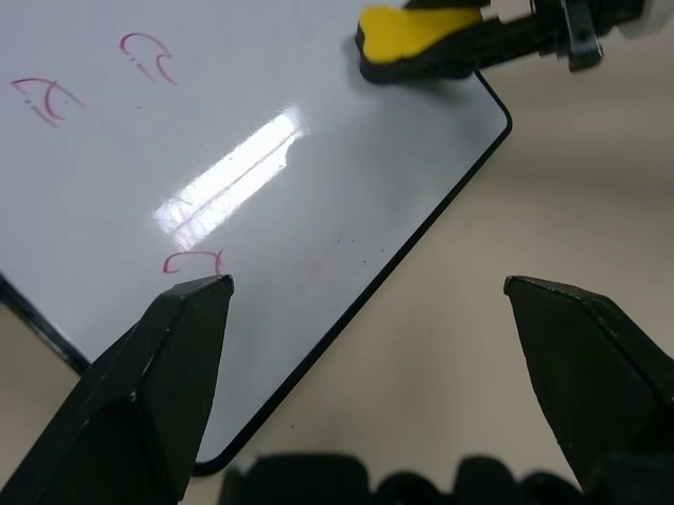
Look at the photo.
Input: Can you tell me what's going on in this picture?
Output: A wrist camera looks down past two dark gripper fingers at a whiteboard with reddish marker marks on a beige surface, while another black gripper at the top holds a yellow and black object against the board.
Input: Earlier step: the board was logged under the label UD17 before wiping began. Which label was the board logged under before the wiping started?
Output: UD17
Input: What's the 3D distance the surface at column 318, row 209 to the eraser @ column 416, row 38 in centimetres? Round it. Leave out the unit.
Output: 10
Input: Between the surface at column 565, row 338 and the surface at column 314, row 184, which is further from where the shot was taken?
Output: surface at column 314, row 184
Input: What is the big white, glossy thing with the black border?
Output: It's a whiteboard with some pinkish-red marker strokes on it.
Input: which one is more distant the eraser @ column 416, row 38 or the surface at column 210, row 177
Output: eraser @ column 416, row 38
